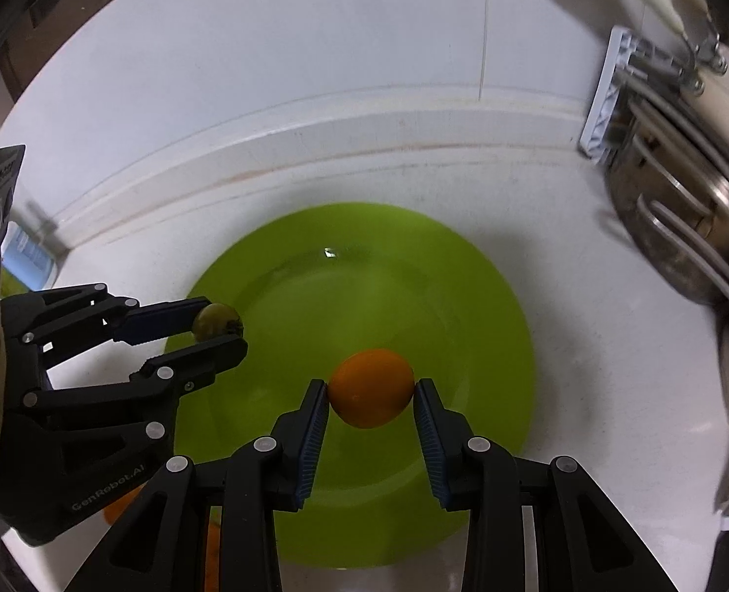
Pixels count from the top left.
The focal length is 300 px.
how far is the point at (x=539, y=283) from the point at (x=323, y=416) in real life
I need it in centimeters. around 16.2cm
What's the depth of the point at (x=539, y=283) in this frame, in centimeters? around 18.0cm
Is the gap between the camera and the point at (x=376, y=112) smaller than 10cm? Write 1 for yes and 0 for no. 0
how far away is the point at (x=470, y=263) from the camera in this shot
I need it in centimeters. around 17.1cm
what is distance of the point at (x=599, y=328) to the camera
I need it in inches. around 6.2in
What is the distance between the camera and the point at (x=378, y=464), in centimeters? around 13.5cm
